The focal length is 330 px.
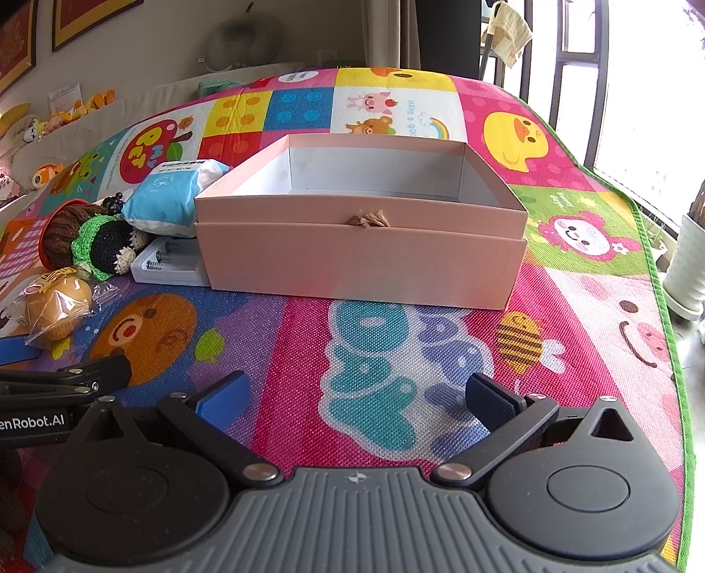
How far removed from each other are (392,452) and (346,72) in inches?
22.78

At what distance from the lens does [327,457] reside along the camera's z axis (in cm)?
12.7

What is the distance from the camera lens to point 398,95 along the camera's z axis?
0.440 m

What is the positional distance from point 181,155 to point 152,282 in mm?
306

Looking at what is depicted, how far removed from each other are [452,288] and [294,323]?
9.7cm

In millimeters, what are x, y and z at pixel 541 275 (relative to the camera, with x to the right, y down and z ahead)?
(149, -19, 236)

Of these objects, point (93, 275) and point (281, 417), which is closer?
point (281, 417)

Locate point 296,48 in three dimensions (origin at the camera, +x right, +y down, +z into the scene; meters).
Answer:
(-0.242, -0.995, 1.012)

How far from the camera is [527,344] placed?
0.177m

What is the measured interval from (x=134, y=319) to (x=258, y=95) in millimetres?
428

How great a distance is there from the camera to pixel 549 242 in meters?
0.288

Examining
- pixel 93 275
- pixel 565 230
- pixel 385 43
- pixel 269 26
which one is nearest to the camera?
pixel 93 275

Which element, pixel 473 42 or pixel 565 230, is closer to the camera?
pixel 565 230

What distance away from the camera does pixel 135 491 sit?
41 millimetres

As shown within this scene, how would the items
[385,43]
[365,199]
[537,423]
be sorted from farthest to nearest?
[385,43] > [365,199] > [537,423]

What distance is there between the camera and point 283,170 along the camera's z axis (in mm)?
324

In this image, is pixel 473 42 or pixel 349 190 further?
pixel 473 42

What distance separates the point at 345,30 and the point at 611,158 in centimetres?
210.4

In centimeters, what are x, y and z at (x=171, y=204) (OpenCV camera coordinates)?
(-14.1, -7.2, 21.4)

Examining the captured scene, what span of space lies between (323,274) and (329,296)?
0.056 feet

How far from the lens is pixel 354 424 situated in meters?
0.140

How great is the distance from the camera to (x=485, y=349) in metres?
0.174

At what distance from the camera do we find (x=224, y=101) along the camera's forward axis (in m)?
0.442
